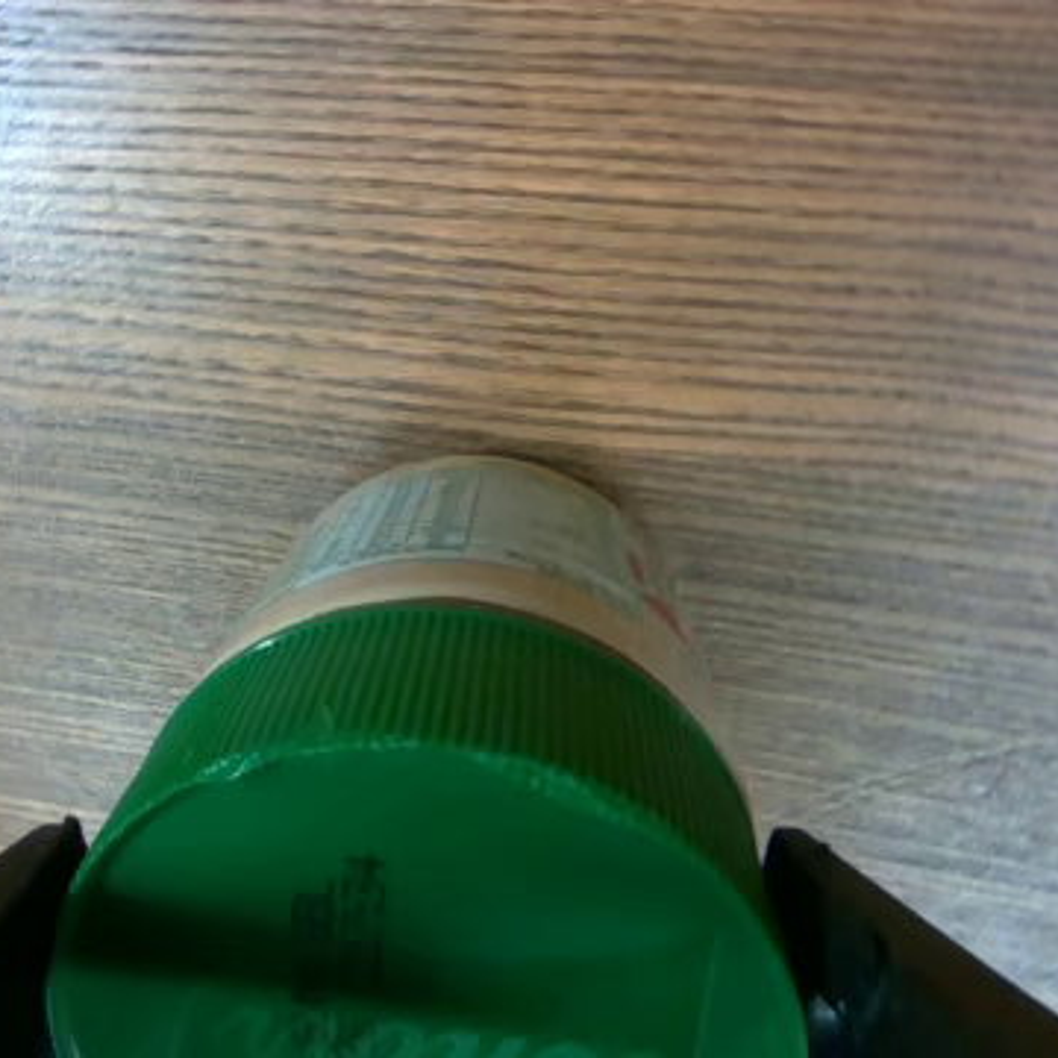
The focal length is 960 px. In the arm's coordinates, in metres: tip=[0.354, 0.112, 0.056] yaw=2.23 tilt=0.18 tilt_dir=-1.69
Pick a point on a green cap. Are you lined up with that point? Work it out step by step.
Green cap: pixel (421, 865)
Going straight down, the gripper lands at: (420, 876)
Offset right in the picture ≈ 0.002 m
Offset up in the picture ≈ 0.015 m
Picture right, in the arm's axes = (cos(yaw), sin(yaw)) = (cos(2.23), sin(2.23)) = (-0.612, 0.790)
Picture up, in the arm's axes = (-sin(yaw), cos(yaw)) = (-0.790, -0.612)
Move = offset right × picture right + offset up × picture up = 0.002 × (-0.612, 0.790) + 0.015 × (-0.790, -0.612) = (-0.013, -0.008) m
New position = tip + move = (0.354, 0.112) + (-0.013, -0.008) = (0.341, 0.104) m
Length of the move = √((-0.013)² + (-0.008)²) = 0.015 m
Lined up (within 0.02 m)? 0.015 < 0.02, so yes
